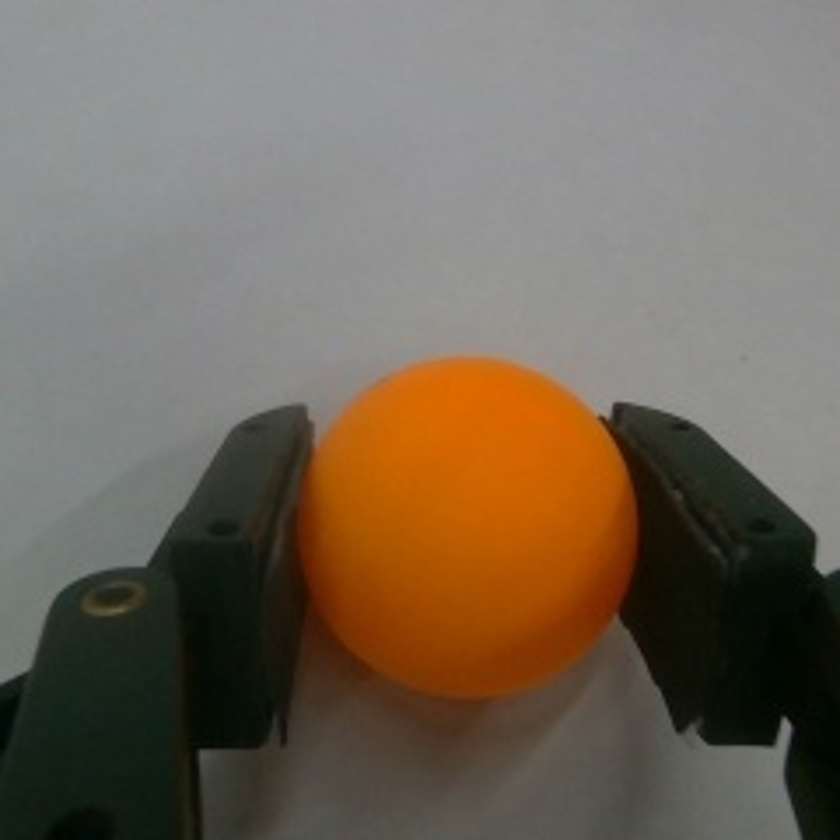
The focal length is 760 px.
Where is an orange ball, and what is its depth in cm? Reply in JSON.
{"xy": [470, 505], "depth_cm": 6.8}
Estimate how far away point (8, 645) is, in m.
0.10
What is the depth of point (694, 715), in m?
0.07
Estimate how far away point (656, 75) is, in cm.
18.1
